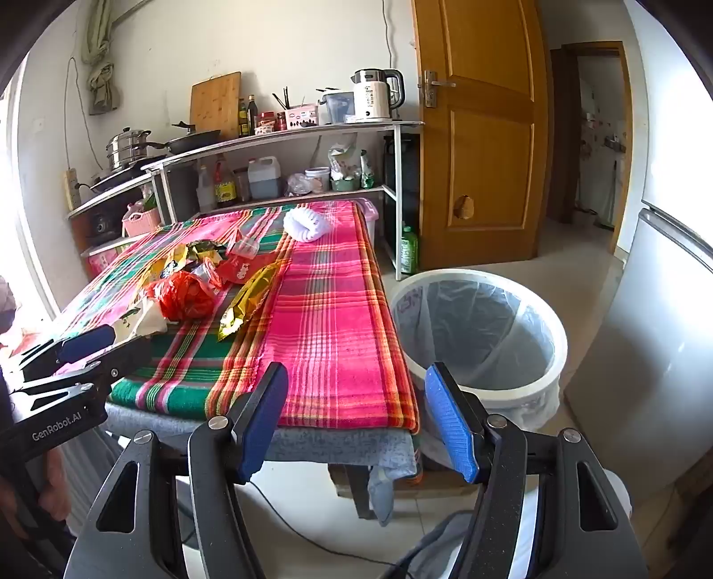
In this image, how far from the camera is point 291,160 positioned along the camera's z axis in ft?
4.30

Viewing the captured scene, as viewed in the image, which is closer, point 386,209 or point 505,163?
point 505,163

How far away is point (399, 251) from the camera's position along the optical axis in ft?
4.05

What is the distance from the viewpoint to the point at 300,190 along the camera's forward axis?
1258 mm

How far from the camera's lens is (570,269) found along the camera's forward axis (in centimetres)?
134.6

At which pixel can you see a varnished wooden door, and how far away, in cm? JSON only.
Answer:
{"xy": [481, 134], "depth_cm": 99.9}

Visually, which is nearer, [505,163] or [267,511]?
[267,511]

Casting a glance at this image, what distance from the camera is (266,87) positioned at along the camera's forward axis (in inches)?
42.17

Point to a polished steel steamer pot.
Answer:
(127, 149)

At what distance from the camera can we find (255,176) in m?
1.20

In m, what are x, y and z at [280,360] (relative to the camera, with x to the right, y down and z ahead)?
(-0.057, 0.047, 0.205)

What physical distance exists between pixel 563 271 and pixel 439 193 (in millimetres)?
953

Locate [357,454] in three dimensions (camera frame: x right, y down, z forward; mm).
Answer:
(2, 101, 158)

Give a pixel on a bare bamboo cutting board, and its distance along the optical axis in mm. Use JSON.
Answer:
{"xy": [216, 105], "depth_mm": 1028}

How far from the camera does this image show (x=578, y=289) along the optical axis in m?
1.16

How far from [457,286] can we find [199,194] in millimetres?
1325

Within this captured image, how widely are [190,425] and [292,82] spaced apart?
1552 mm

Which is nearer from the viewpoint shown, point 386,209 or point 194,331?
point 194,331

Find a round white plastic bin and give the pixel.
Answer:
(485,383)

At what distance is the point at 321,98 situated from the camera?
3.308 feet

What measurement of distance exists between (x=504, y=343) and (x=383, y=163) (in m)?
1.23
